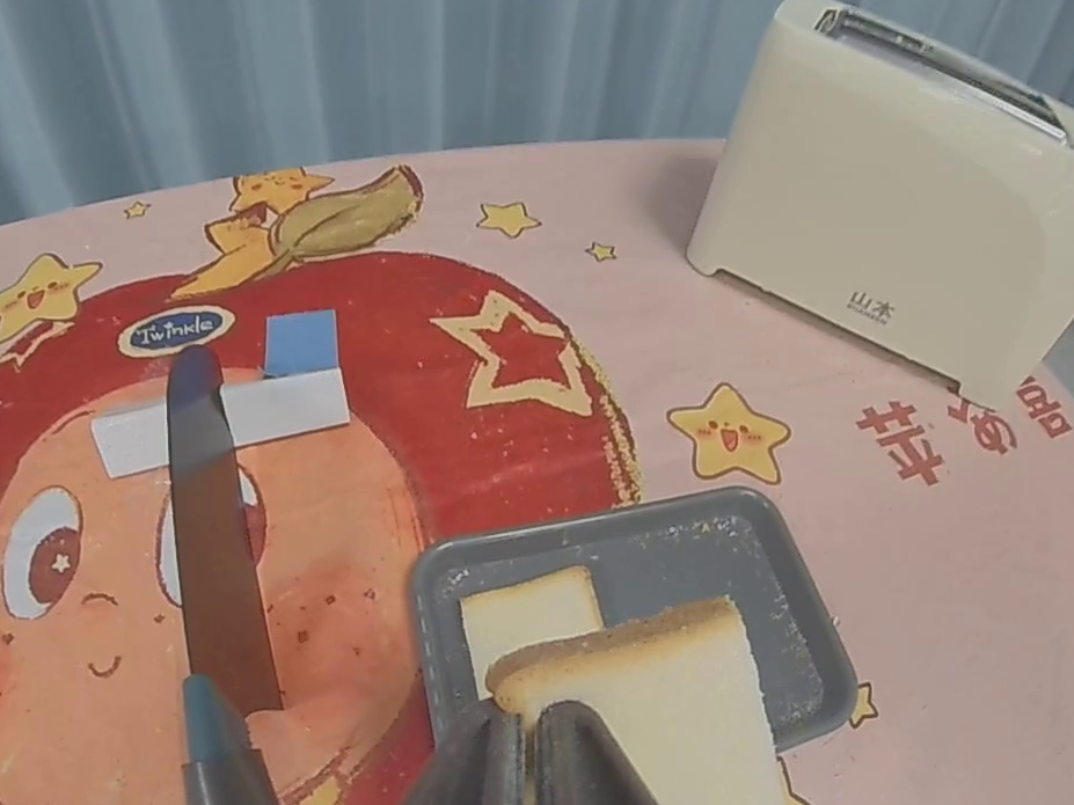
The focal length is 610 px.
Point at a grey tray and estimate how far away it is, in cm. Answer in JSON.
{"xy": [722, 542], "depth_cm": 24.2}
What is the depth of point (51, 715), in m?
0.18
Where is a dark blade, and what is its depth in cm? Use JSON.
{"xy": [227, 635], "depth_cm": 17.6}
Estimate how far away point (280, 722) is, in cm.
19.4
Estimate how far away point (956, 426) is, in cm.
30.6
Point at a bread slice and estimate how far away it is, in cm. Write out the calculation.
Location: (545, 609)
Opposite edges: (467, 645), (598, 608)
Apparent size = sqrt((598 - 467)^2 + (645 - 608)^2) = 136 px
Physical size ≈ 4.9 cm
Distance from the camera = focal length * physical size / apparent size = 610 * 4.9 / 136 = 22.0 cm
